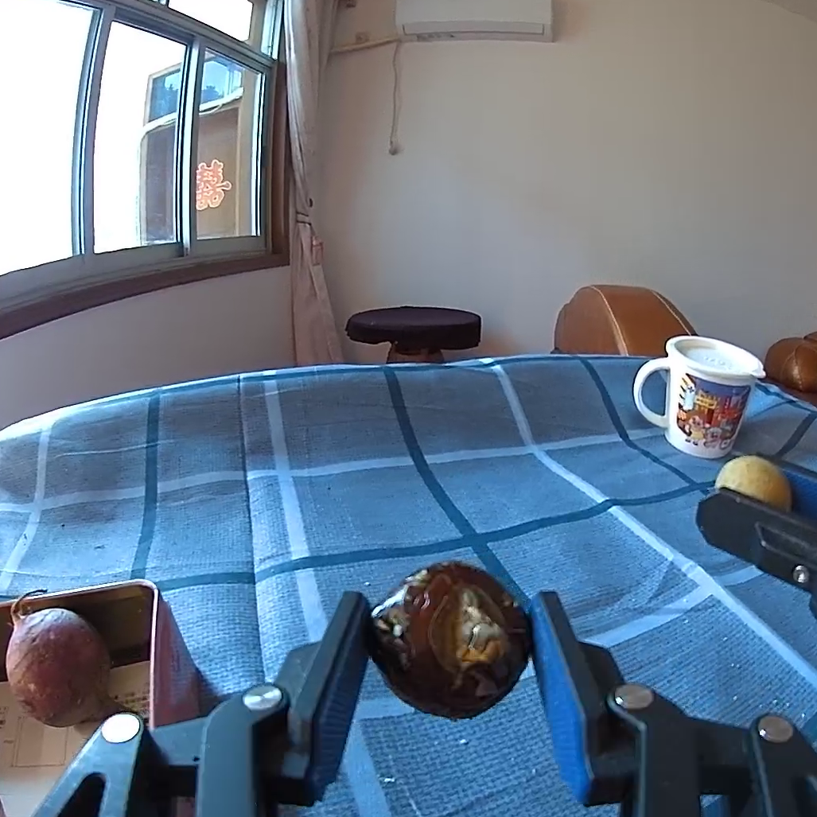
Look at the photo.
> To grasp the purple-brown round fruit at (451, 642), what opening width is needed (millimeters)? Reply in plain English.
Side to side, the width of the purple-brown round fruit at (451, 642) is about 36mm.
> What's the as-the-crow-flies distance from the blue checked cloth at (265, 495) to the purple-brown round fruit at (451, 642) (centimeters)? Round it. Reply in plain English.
Taking depth into account, the blue checked cloth at (265, 495) and the purple-brown round fruit at (451, 642) are 25cm apart.
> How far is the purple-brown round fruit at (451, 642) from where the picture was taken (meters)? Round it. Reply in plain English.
In camera coordinates, the purple-brown round fruit at (451, 642) has a depth of 0.10m.
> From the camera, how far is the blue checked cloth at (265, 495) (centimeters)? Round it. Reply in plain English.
The blue checked cloth at (265, 495) lies at roughly 32cm from the camera.
